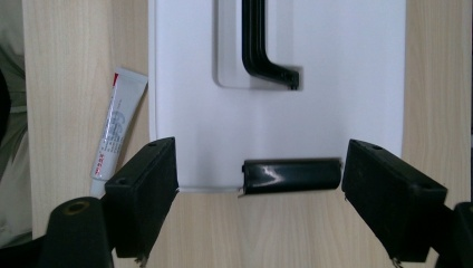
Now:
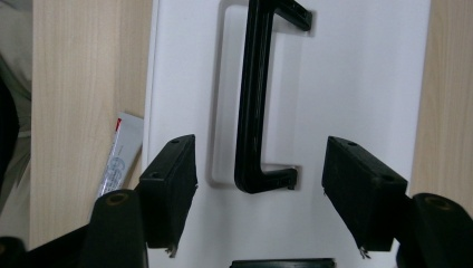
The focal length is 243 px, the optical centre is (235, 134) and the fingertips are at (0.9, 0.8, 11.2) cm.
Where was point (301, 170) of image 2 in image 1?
[302, 72]
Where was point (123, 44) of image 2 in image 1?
[115, 0]
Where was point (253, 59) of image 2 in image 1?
out of view
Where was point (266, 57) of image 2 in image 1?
out of view
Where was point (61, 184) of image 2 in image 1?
[61, 142]
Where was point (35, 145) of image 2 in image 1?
[31, 105]
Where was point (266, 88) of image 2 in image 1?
out of view
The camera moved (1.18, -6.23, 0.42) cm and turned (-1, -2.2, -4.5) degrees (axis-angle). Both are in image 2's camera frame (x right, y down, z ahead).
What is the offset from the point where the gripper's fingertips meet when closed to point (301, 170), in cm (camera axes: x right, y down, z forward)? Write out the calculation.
Same point in image 1: (302, 72)
Lens distortion: small
Without the rotation = (302, 72) rotated by (1, 2.2, 4.5) degrees = (317, 73)
Shift in y = 73 - 170 = -97 px
Pixels from centre = 73 - 134 = -61 px
Depth = (focal length * move down - pixels from centre * move ahead) / shift = (243 * (-6.23) - (-61) * 0.42) / (-97) = (-1513.89 - (-25.62)) / (-97) = -1488.27 / (-97) = 15.3 cm
Right of the camera = (x - centre x) * depth / focal length = (301 - 235) * 15.3 / 243 = 4.2 cm
Down from the camera = (y - centre y) * depth / focal length = (170 - 134) * 15.3 / 243 = 2.3 cm
Offset = (right, down, depth) - fingertips = (4.2, 2.3, 15.3) - (0.9, 0.8, 11.2) = (3.3, 1.5, 4.1) cm
Between the fingers? no
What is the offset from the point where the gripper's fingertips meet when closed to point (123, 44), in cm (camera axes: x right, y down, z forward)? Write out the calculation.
Same point in image 1: (115, 0)
Lens distortion: small
Without the rotation = (115, 0) rotated by (1, 2.2, 4.5) degrees = (136, -12)
Shift in y = -12 - 44 = -56 px
Pixels from centre = -12 - 134 = -146 px
Depth = (focal length * move down - pixels from centre * move ahead) / shift = (243 * (-6.23) - (-146) * 0.42) / (-56) = (-1513.89 - (-61.32)) / (-56) = -1452.57 / (-56) = 25.9 cm
Right of the camera: about -12.1 cm
Down from the camera: about -9.7 cm
Offset = (right, down, depth) - fingertips = (-12.1, -9.7, 25.9) - (0.9, 0.8, 11.2) = (-13.0, -10.5, 14.7) cm
Between the fingers? no
